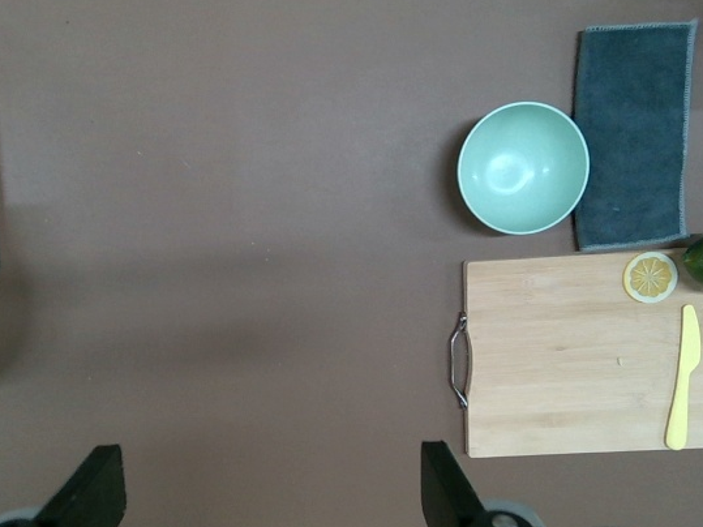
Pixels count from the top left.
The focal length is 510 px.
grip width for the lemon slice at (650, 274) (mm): 59
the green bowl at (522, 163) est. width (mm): 130
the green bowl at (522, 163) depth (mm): 549
